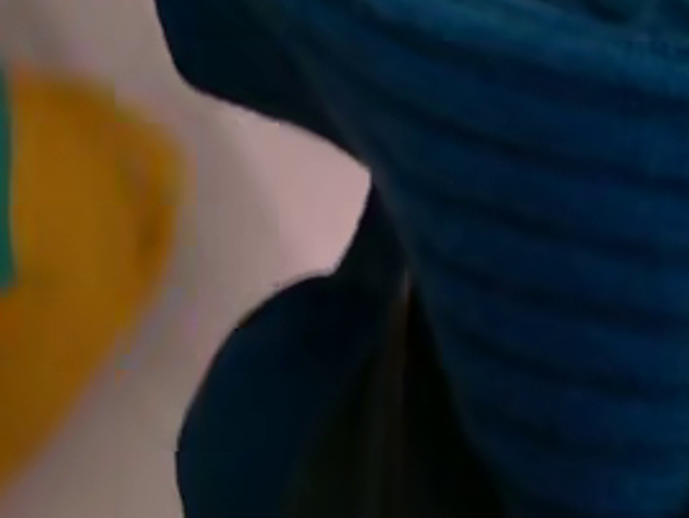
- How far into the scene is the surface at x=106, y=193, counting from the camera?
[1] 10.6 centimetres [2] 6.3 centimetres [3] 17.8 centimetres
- 3
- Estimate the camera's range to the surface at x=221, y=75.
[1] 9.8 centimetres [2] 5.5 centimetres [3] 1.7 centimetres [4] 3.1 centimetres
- 1
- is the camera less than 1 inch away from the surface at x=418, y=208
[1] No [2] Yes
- 1
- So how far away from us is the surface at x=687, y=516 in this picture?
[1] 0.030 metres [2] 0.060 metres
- 2
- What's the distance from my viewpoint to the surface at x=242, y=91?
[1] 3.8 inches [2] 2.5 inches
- 1
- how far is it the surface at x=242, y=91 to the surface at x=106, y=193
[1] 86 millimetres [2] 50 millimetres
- 1
